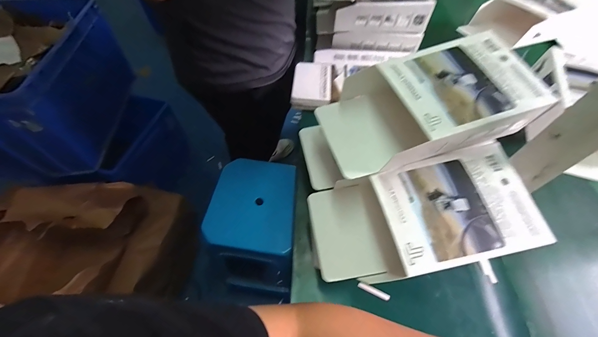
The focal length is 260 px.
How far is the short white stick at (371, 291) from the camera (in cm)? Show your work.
Edge pixels: (358, 283), (389, 299)
Real size ~ 5.3 cm
Size in pixels = sqrt((389 - 358)**2 + (299 - 283)**2) = 35 px
Depth = focal length * real size / size in pixels = 260 * 5.3 / 35 = 39.4 cm
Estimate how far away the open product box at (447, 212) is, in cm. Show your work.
Edge pixels: (314, 251), (531, 195)
Real size ~ 29.3 cm
Size in pixels = sqrt((531 - 314)**2 + (251 - 195)**2) = 224 px
Depth = focal length * real size / size in pixels = 260 * 29.3 / 224 = 34.0 cm
